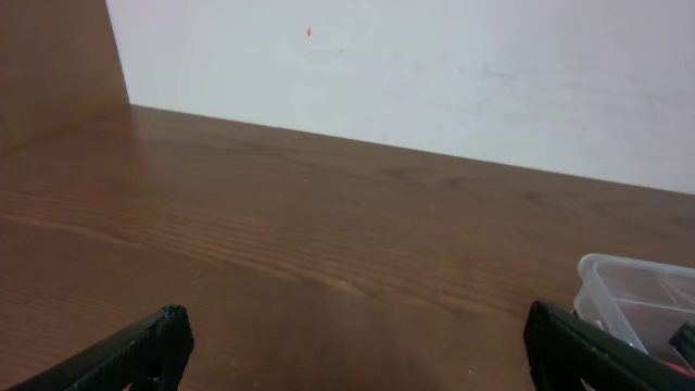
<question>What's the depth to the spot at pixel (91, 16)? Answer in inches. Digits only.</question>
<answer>22.6</answer>
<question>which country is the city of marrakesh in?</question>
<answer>marrakesh is in morocco.</answer>
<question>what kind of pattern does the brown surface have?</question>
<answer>it has a streaky wood grain pattern.</answer>
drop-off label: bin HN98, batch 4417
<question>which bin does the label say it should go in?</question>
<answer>it should go in bin HN98.</answer>
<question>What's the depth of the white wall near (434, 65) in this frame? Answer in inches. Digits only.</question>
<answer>21.5</answer>
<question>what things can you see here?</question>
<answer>a brown wooden surface, a white wall, a clear plastic container and two black gripper fingers.</answer>
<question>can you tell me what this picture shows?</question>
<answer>it's a mostly empty brown wooden surface against a white wall, with a clear plastic container at the right edge and dark gripper fingers poking in from the bottom corners.</answer>
